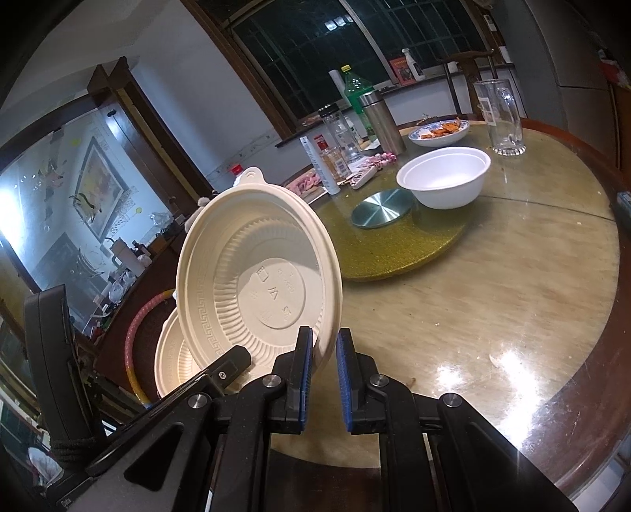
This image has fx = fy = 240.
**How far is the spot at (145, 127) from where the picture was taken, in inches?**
Depth: 49.5 in.

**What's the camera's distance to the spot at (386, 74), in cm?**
The spot at (386, 74) sits about 125.7 cm away.

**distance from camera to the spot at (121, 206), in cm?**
Approximately 116.5 cm.

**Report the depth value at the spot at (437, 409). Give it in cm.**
The camera is 6.7 cm from the spot at (437, 409).

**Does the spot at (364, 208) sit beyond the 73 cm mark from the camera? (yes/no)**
No.

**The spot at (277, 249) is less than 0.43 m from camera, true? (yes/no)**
Yes.

